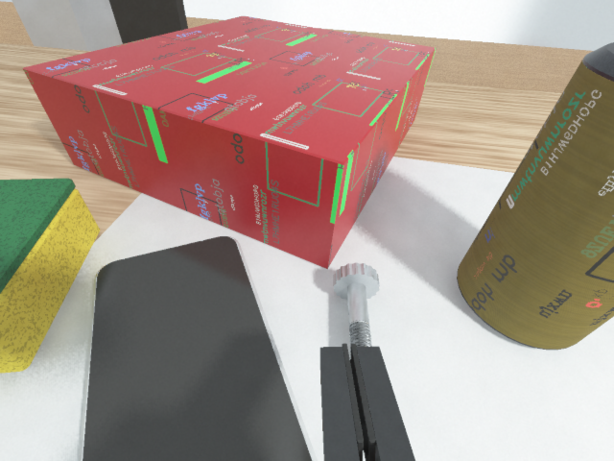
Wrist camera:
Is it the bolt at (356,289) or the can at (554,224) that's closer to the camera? can
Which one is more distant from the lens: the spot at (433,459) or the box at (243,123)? box at (243,123)
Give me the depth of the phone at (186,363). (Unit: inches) 5.2
